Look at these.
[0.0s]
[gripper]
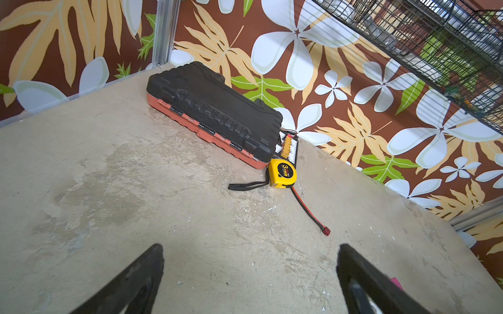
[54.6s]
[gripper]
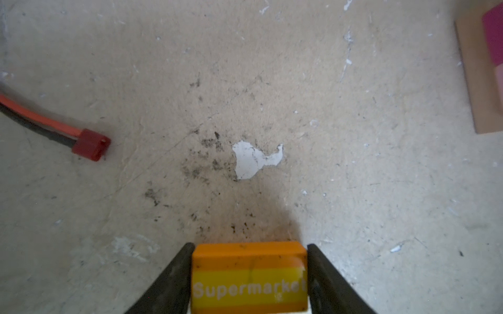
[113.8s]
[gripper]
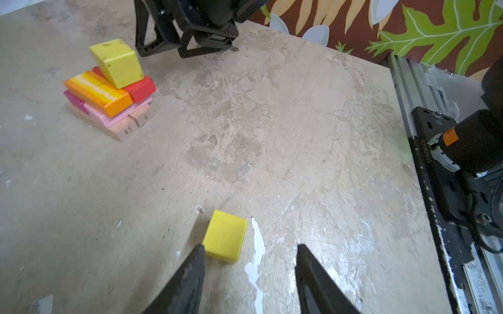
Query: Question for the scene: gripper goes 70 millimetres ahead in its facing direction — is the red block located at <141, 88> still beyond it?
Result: Yes.
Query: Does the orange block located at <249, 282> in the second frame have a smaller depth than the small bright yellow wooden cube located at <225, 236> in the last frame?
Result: Yes.
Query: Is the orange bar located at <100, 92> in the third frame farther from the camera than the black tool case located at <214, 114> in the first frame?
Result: No.
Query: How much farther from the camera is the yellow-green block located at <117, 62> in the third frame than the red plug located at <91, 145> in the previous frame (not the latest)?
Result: 75 millimetres.
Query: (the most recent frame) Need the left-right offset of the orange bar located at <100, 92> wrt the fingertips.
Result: Left: 149 millimetres.
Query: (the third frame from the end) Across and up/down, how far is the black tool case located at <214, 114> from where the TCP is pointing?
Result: Left: 61 millimetres, then up: 4 millimetres.
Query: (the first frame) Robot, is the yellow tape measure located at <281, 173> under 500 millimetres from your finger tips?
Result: Yes.
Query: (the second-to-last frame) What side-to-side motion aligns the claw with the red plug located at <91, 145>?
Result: Left: 81 millimetres.
